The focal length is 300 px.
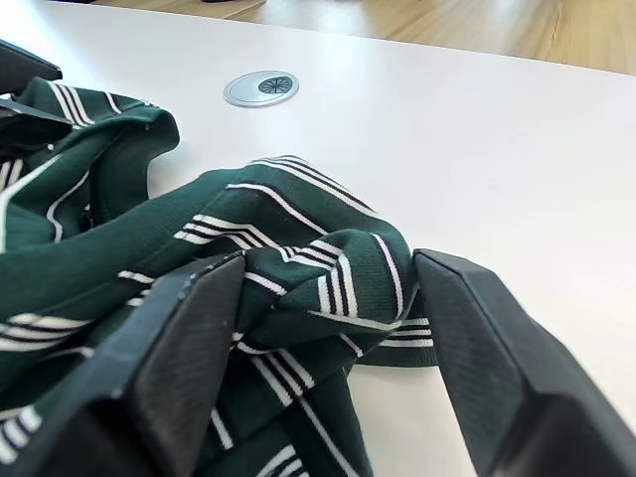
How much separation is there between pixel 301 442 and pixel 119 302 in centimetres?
6.8

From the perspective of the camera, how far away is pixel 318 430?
0.278ft

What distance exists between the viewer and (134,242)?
0.095 m

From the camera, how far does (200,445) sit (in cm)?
6.5

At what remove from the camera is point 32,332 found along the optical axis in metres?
0.078

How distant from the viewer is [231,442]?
81mm

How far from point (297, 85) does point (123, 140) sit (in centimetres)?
15.0

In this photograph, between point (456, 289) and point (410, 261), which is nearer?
point (456, 289)

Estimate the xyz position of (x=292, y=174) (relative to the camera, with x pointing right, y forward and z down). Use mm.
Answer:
(-11, 110, -29)

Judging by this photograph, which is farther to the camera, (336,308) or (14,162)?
(14,162)

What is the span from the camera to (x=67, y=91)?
0.606ft

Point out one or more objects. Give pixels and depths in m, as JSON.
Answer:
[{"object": "T-shirt", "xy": [297, 268], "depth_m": 0.089}]

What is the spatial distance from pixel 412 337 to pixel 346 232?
0.133ft

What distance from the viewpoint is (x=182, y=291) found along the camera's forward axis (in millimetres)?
63

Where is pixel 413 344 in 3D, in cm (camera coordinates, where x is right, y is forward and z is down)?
(3.0, 9.8, 2.9)

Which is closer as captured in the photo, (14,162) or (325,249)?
(325,249)

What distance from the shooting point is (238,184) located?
104 millimetres

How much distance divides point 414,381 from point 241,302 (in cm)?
6.3
